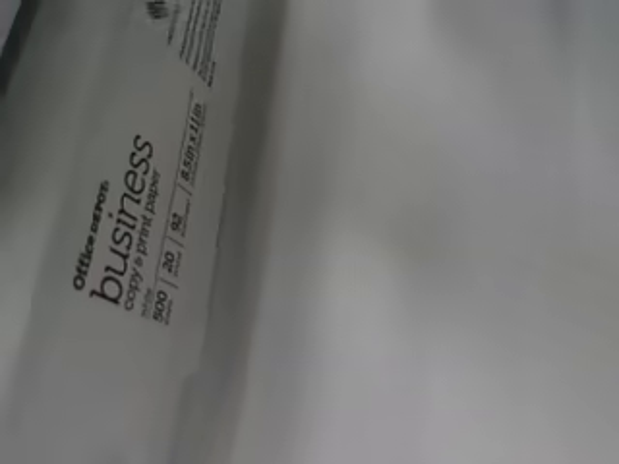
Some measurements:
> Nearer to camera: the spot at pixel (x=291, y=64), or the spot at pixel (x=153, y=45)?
The spot at pixel (x=153, y=45).
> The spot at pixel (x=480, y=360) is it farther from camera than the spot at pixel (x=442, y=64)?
No.
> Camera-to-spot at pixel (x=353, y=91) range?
About 18.1cm.
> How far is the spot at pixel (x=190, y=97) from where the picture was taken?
About 16.4cm.
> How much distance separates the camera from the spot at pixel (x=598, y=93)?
About 14.8cm.
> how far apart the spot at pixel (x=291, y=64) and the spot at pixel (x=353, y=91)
About 2.8cm.
